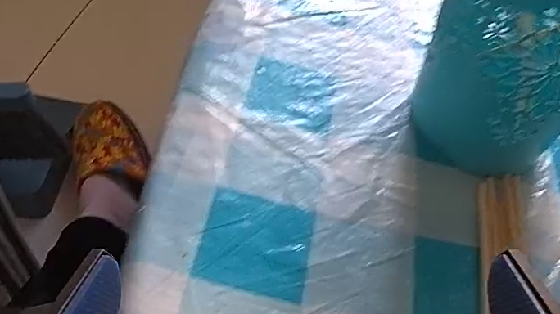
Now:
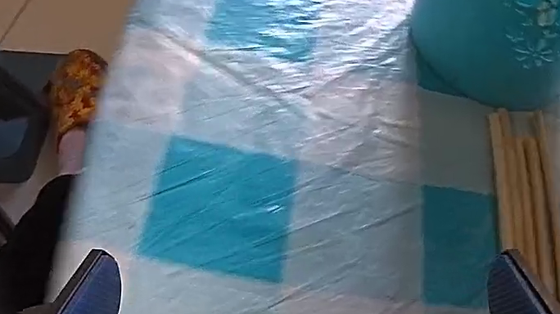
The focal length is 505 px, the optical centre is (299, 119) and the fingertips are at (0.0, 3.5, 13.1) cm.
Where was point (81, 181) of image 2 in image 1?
[143, 217]
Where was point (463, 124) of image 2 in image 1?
[453, 189]
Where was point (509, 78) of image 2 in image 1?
[490, 153]
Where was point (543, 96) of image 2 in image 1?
[518, 168]
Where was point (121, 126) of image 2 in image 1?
[175, 176]
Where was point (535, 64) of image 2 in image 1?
[510, 141]
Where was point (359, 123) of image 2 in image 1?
[365, 185]
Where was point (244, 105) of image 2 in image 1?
[274, 165]
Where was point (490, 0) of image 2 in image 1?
[475, 90]
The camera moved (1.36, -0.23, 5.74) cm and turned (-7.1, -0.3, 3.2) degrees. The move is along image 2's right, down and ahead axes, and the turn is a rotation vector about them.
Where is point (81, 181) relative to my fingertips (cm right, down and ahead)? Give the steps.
In image 1: (143, 217)
Lens distortion: too large to triangulate
Depth by eye ≈ 19.1 cm
Right of the camera ≈ -8.9 cm
Down from the camera ≈ 2.5 cm
From the fingertips = (right, down, depth) - fingertips = (-8.9, 2.5, 19.1) - (0.0, 3.5, 13.1) = (-8.9, -1.0, 6.0) cm
Would closing now pinch that exact spot? no
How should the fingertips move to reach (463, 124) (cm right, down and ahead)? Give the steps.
In image 1: (453, 189)
Lens distortion: small
Corrected for the turn = (453, 189) rotated by (7.1, 0.3, -3.2) degrees = (457, 117)
Disparity in y = 117 - 124 = -7 px, too small to triangulate
Depth by eye ≈ 24.5 cm
Right of the camera ≈ 8.3 cm
Down from the camera ≈ 0.3 cm
From the fingertips = (right, down, depth) - fingertips = (8.3, 0.3, 24.5) - (0.0, 3.5, 13.1) = (8.3, -3.2, 11.4) cm
Would closing now pinch that exact spot? no
